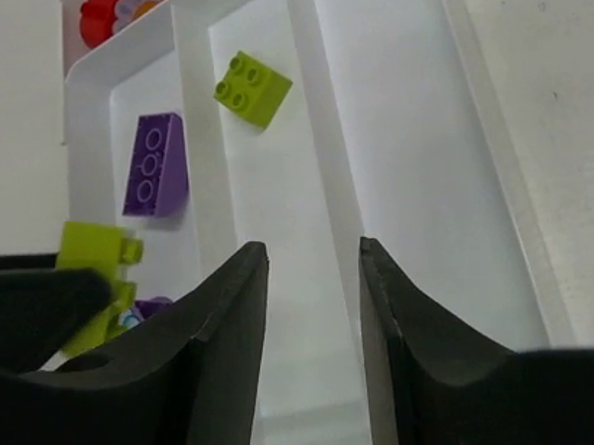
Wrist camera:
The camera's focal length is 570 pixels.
### Suppose someone rolled the lime-green brick at column 253, row 88 directly at the purple brick at column 158, row 182. Would it head toward the left or right of the photo?
left

### Suppose a camera move to centre the purple brick at column 158, row 182 is too small. Which side of centre will the purple brick at column 158, row 182 still be on, left or right?
left

